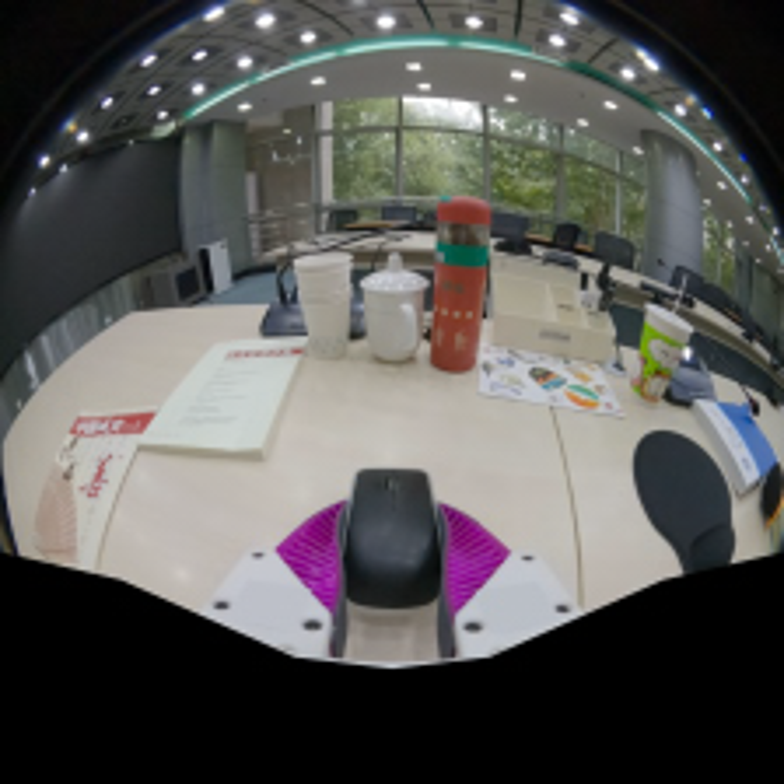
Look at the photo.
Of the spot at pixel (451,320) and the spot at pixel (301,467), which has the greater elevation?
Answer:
spot at pixel (451,320)
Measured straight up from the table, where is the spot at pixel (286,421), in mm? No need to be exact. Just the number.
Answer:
0
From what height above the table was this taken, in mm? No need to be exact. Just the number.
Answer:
209
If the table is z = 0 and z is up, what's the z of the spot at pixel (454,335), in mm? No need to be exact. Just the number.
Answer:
54
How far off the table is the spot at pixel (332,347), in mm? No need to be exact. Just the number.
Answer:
18
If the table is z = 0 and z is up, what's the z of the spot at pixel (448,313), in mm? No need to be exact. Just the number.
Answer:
81
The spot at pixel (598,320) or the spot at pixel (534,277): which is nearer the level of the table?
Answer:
spot at pixel (598,320)
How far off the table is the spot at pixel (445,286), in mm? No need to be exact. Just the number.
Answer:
115
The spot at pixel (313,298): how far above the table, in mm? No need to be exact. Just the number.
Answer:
94
